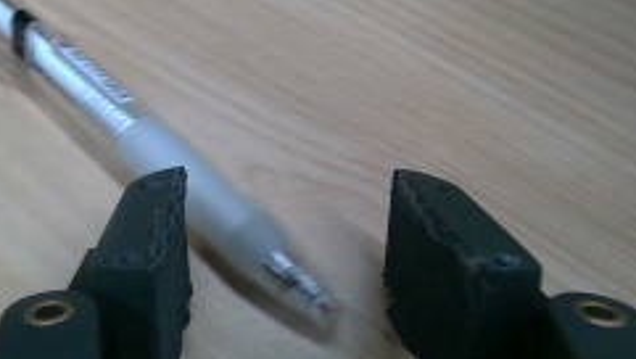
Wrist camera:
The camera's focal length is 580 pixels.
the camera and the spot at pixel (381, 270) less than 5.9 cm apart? No
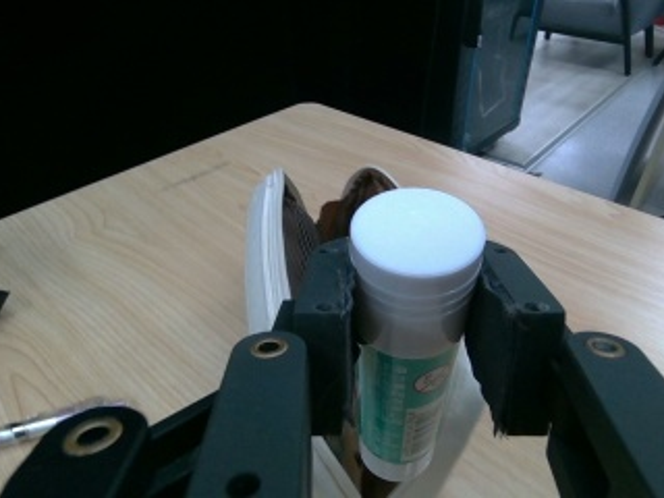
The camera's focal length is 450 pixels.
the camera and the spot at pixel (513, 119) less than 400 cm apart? Yes
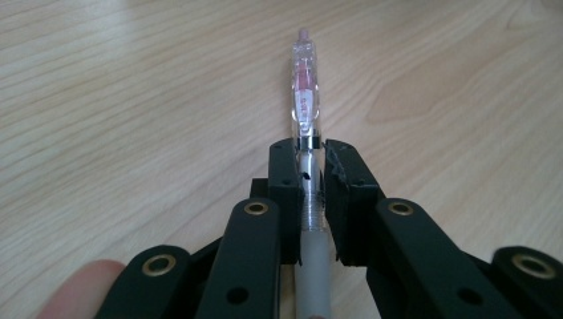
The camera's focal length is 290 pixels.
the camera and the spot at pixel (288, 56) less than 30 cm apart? Yes
